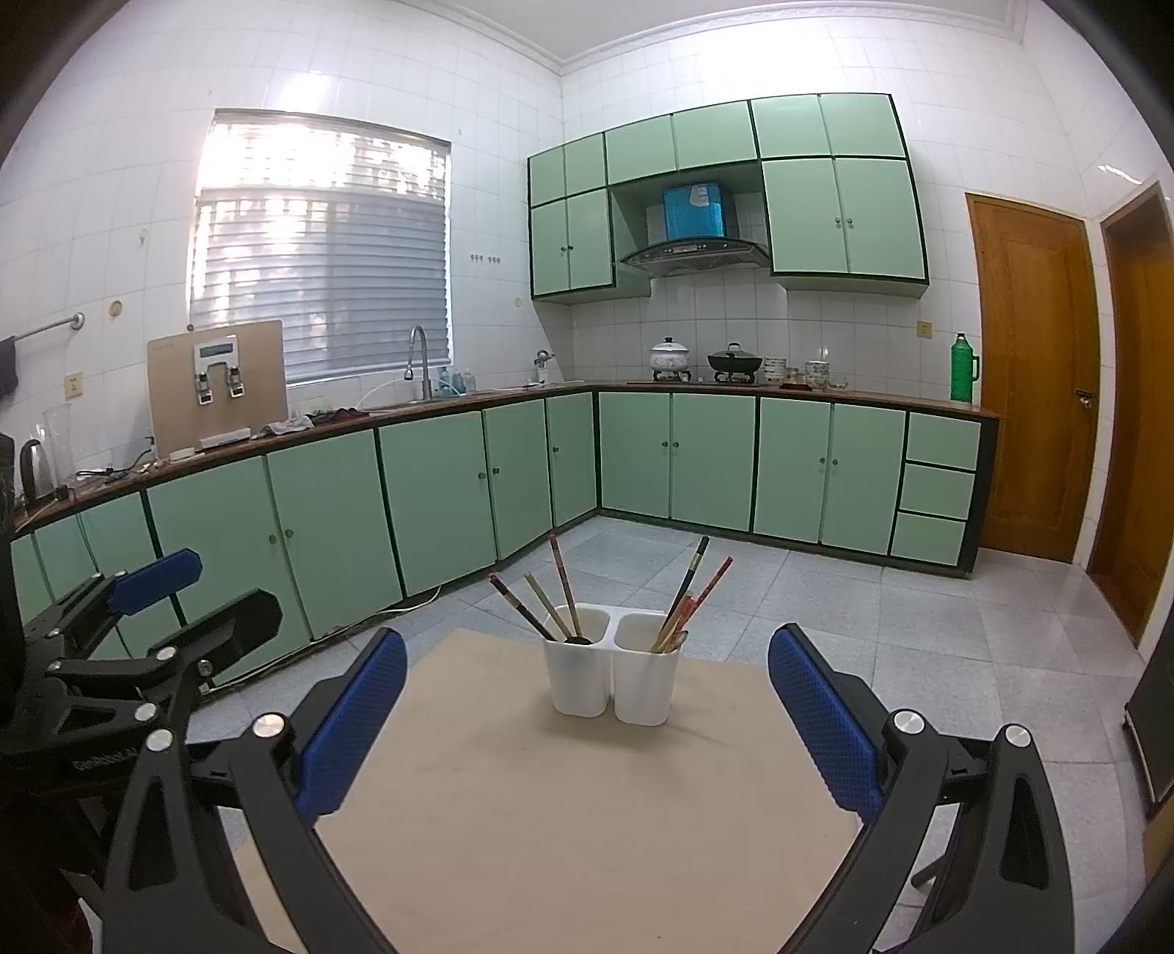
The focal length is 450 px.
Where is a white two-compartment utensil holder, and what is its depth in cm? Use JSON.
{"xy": [617, 667], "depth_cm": 45.2}
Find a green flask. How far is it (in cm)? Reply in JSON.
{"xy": [960, 392], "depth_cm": 152.0}
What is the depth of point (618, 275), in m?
2.384
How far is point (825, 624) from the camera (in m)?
1.445
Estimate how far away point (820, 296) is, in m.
2.086
